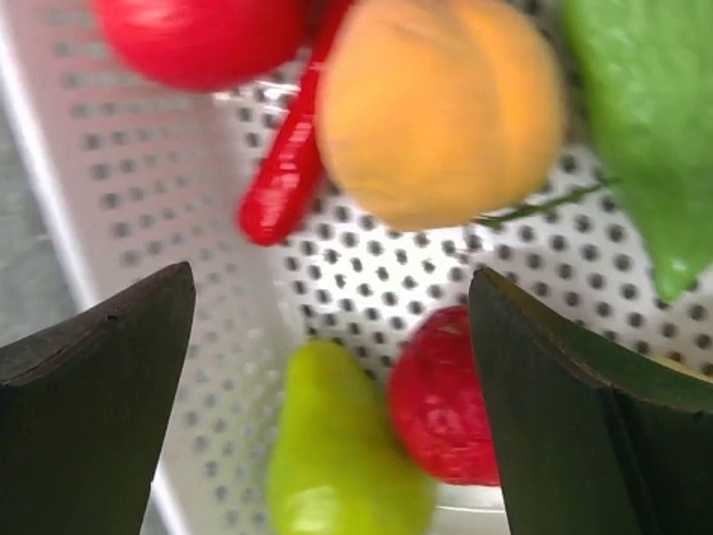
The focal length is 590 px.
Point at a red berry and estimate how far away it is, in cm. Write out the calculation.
Position in the image: (442, 400)
Endpoints: (422, 326), (452, 483)
Size in pixels = sqrt((452 - 422)^2 + (483 - 326)^2) = 160 px
Real size: about 5.5 cm
Depth = focal length * real size / size in pixels = 590 * 5.5 / 160 = 20.3 cm
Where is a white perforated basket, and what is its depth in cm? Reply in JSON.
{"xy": [82, 196], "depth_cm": 21.3}
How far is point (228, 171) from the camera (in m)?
0.272
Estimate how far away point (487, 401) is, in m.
0.130
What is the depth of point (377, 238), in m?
0.258
